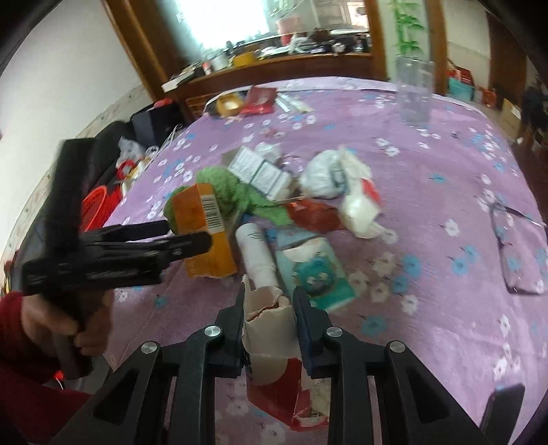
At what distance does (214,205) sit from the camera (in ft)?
0.734

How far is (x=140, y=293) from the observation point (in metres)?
0.257

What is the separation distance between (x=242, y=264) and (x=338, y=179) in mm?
155

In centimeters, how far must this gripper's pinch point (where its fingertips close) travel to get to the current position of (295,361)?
5.0

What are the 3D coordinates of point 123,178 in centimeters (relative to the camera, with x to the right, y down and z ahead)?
(-89.1, -35.5, 101.2)

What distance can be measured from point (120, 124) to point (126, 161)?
1.210ft

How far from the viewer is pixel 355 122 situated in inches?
13.94

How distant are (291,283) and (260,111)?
1.479 ft

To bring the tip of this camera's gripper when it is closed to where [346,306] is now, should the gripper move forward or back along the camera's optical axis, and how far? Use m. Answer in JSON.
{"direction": "forward", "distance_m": 0.055}

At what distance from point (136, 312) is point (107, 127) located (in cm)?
152.6

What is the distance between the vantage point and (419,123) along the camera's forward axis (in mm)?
305

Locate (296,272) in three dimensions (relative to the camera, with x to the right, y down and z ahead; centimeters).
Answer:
(2.4, 3.4, 19.7)

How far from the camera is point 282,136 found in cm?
37.6

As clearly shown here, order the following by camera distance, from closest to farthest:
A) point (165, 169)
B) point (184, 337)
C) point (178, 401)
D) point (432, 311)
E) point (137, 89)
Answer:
point (178, 401)
point (432, 311)
point (184, 337)
point (165, 169)
point (137, 89)

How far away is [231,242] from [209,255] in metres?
0.043

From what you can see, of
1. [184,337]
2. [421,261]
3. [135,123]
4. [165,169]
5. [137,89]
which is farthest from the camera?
[137,89]

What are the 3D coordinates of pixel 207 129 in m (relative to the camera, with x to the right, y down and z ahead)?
(-0.173, -0.292, 0.503)

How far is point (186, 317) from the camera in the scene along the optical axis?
0.220 meters

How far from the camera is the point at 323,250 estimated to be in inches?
8.00

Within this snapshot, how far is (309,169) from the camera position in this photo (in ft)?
0.811

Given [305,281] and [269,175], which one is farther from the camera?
[269,175]

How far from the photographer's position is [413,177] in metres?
0.245

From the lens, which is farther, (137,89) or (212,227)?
(137,89)

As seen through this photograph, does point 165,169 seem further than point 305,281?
Yes

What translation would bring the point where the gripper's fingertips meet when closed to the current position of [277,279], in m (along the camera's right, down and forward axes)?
(0.006, 0.006, 0.073)

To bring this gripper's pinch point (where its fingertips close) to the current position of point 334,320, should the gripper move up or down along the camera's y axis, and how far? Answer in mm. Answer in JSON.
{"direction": "down", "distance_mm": 42}

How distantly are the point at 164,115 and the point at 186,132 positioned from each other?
0.839m
